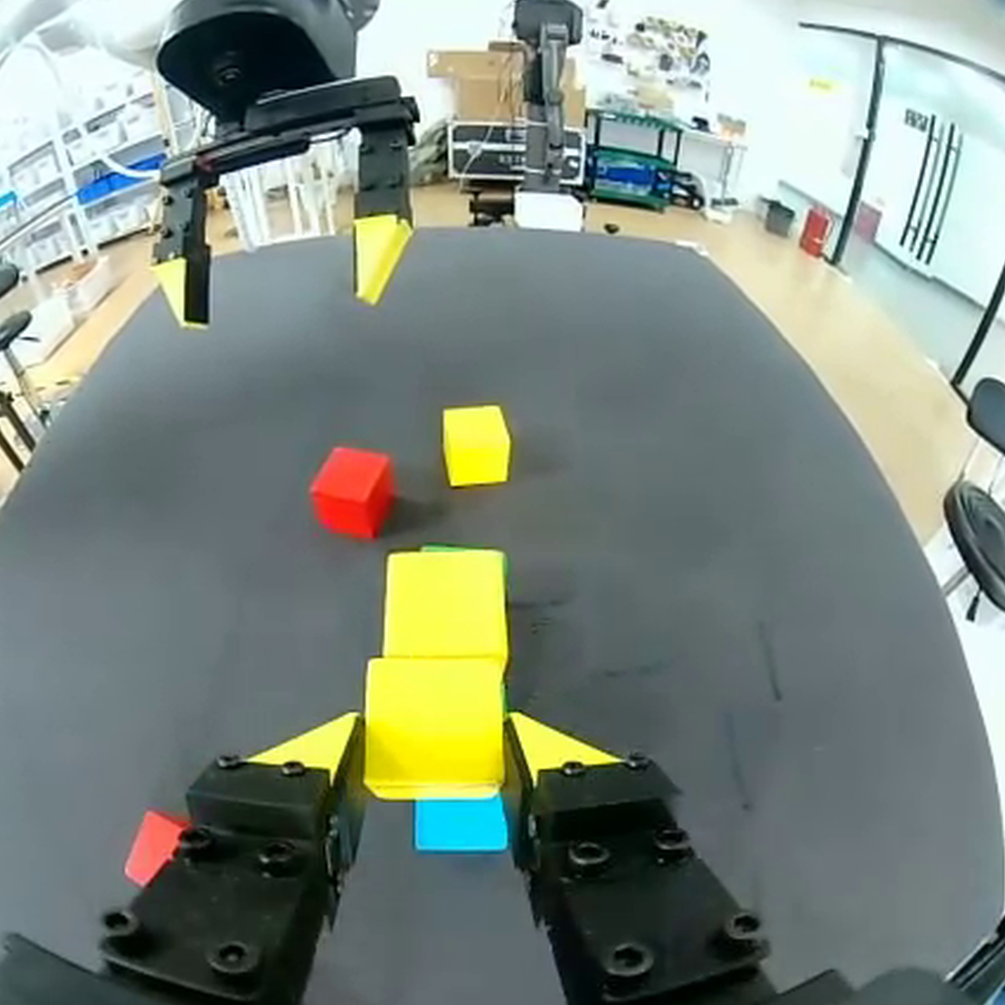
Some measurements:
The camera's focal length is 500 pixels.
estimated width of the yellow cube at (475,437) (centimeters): 3.3
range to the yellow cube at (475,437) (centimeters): 24.7
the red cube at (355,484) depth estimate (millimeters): 229
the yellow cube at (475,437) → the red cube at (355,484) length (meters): 0.065
